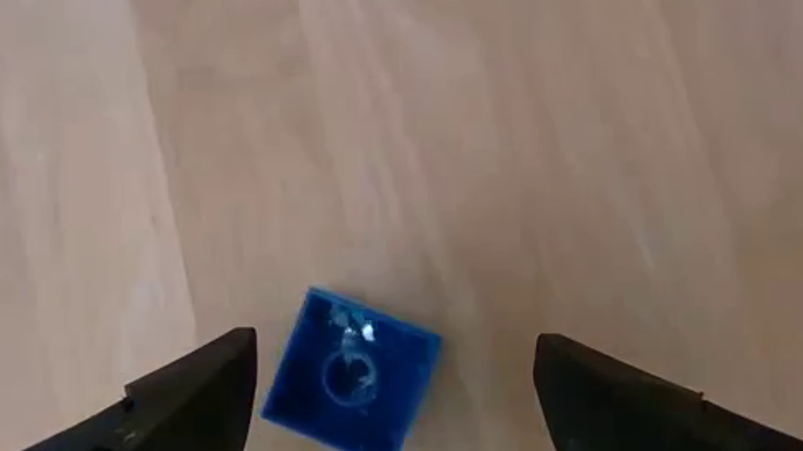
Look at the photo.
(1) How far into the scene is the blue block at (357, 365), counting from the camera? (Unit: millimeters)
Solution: Its depth is about 129 mm.
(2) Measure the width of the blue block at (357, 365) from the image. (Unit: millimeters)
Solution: Best guess: 34 mm.
